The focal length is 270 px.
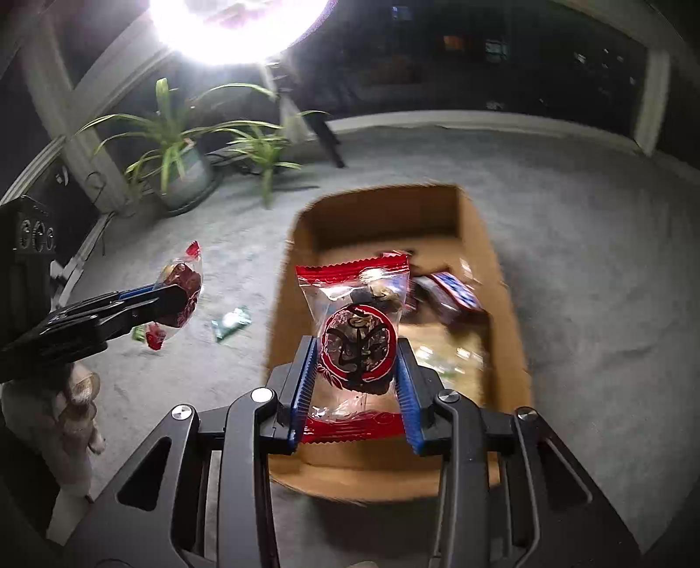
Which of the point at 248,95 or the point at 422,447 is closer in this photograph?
the point at 422,447

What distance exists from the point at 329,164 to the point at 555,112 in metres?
0.514

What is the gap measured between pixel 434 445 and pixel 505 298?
139 millimetres

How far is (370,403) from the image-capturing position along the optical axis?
111 mm

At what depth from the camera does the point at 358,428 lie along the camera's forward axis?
0.350 feet

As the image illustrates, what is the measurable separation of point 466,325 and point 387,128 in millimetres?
438

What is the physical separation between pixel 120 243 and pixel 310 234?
580 millimetres

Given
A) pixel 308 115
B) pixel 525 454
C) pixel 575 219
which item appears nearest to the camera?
pixel 525 454

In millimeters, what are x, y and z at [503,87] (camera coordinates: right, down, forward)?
(305, -379, 376)

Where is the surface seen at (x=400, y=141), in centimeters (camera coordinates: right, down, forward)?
(8.8, -24.2, 43.5)

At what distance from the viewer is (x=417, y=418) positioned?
0.072 m

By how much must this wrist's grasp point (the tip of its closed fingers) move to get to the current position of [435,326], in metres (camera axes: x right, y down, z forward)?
(0.063, 0.002, 0.068)

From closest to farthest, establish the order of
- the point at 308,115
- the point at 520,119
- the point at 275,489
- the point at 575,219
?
the point at 275,489 < the point at 575,219 < the point at 308,115 < the point at 520,119

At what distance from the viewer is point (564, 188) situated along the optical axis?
30.0 centimetres

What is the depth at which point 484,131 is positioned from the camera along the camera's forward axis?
41.9cm

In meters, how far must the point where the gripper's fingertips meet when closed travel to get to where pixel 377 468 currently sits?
0.121

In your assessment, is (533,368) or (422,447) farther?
(533,368)

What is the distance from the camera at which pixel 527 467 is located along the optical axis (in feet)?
0.143

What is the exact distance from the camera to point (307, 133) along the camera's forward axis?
50.1cm

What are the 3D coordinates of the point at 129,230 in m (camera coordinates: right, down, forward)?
(-0.582, -0.122, 0.519)

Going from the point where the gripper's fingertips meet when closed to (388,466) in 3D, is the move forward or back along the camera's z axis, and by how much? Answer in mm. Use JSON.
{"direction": "forward", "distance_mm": 40}

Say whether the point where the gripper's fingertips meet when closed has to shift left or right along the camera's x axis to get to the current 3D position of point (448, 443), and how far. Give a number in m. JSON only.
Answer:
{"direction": "right", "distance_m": 0.026}

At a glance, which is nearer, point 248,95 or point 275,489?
point 275,489

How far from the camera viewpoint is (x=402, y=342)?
0.372ft

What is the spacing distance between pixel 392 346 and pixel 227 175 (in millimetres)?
548

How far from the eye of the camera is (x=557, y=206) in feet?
0.925

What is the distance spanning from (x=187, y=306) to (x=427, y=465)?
0.686 feet
